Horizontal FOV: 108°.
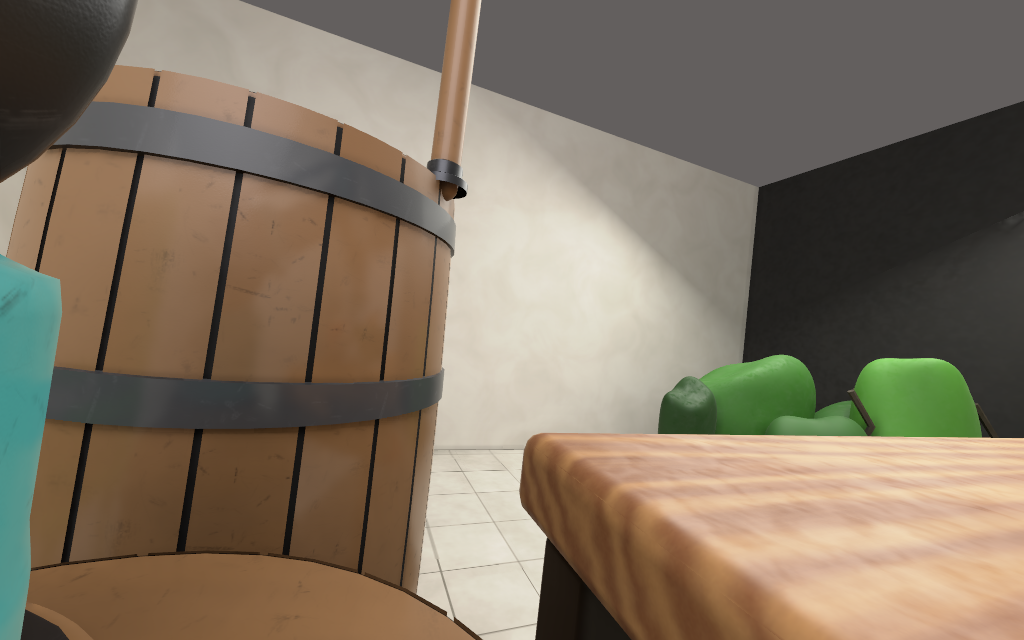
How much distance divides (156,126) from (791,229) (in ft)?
13.962

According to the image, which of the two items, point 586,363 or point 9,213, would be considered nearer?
point 9,213

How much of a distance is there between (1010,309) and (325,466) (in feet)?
11.820

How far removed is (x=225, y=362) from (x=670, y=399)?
2.020 m

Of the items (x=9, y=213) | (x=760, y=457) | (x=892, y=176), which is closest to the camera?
(x=760, y=457)

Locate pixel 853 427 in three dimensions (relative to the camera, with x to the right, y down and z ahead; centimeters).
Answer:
(162.2, 51.0, 178.3)

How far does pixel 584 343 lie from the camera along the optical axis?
9.945 feet

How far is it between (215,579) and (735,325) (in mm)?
4171

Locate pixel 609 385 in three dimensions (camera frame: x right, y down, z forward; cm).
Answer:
(81.1, 54.5, 312.3)

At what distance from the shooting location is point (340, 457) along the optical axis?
293mm

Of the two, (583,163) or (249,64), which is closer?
(249,64)

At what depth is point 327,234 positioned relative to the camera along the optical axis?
0.284 m

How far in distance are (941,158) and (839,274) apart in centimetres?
91.1

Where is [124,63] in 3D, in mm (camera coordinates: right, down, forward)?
(-2049, -1356, 1985)

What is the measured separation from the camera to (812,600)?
0.152m

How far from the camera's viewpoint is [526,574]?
4.511 ft

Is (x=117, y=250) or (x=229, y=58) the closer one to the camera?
(x=117, y=250)

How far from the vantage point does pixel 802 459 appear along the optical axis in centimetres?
37.9

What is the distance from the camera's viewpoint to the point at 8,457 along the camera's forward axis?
61 millimetres

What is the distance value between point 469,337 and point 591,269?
1149mm

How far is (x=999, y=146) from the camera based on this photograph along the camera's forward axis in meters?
2.306

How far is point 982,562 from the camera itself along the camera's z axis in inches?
7.94

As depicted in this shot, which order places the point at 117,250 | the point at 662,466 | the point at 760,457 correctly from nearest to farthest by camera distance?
the point at 117,250
the point at 662,466
the point at 760,457
